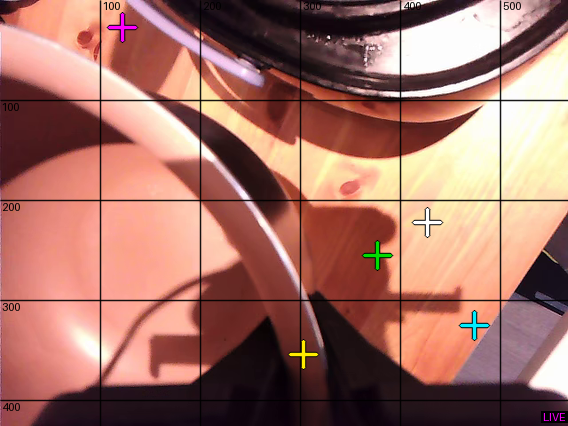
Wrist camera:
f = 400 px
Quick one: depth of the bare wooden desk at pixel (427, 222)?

About 13.0 inches

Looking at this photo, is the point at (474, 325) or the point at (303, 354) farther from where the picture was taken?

The point at (474, 325)

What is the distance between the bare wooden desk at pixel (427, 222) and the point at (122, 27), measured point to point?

About 12.1 inches

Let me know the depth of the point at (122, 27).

About 13.7 inches

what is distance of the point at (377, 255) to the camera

About 13.5 inches

